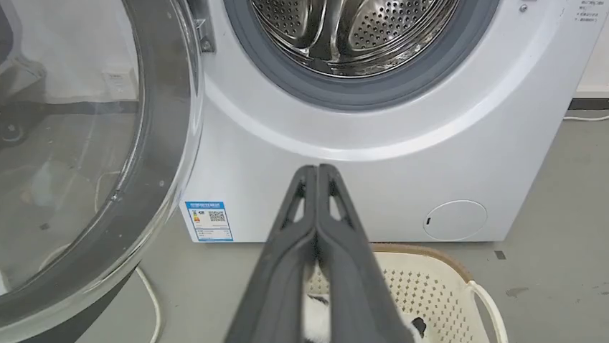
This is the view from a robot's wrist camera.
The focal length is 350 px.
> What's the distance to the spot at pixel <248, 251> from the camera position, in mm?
approximately 702 mm
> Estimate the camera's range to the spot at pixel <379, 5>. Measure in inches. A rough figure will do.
approximately 29 in
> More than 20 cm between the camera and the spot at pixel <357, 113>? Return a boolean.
true
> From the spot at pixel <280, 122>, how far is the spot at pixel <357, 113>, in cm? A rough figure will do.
approximately 12 cm
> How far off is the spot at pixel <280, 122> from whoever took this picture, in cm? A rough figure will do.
approximately 53 cm
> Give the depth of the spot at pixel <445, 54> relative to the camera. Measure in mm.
approximately 446 mm
